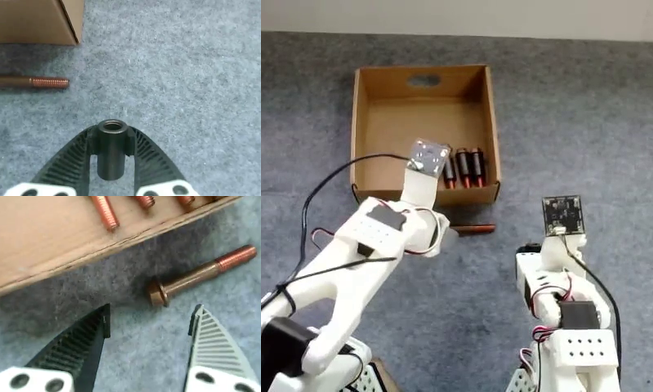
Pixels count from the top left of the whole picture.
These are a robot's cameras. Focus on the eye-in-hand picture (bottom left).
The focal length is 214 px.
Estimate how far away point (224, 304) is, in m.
0.136
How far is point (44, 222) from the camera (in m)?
0.123
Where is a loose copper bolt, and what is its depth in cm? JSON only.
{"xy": [201, 274], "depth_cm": 12.5}
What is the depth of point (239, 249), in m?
0.129
